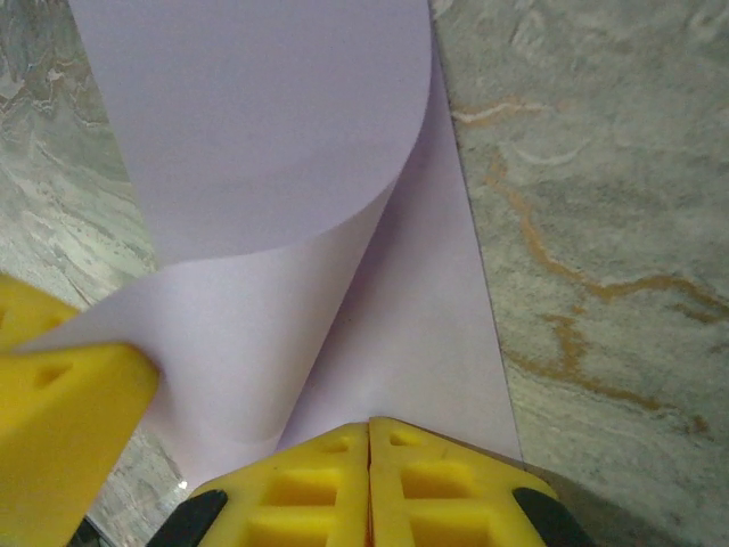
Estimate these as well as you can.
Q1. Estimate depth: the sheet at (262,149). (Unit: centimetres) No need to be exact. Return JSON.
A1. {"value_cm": 9}

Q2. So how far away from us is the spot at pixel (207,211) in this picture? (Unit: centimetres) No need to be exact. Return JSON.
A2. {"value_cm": 11}

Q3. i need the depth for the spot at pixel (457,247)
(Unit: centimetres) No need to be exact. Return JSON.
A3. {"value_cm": 7}

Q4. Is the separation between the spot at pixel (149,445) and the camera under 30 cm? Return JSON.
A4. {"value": true}

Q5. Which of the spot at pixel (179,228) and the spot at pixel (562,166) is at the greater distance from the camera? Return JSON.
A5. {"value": "spot at pixel (179,228)"}

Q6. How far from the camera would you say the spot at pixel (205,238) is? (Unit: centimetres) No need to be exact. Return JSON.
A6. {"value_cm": 11}

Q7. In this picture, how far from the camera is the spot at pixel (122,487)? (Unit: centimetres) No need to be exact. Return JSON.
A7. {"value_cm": 24}

